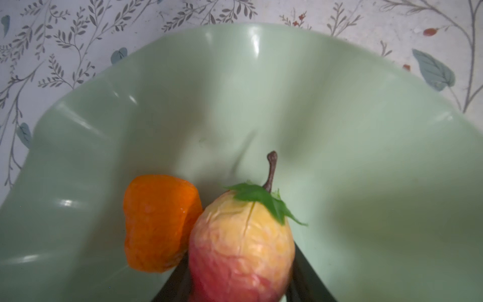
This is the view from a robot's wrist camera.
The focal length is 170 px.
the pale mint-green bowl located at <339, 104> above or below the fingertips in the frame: above
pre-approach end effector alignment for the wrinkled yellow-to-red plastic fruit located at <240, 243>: 0.0 in to the right; 1.2 in up
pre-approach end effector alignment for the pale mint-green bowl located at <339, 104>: 1.7 in to the right; 2.8 in up
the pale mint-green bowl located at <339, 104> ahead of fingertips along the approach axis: 0.4 in
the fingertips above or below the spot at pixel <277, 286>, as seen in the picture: above
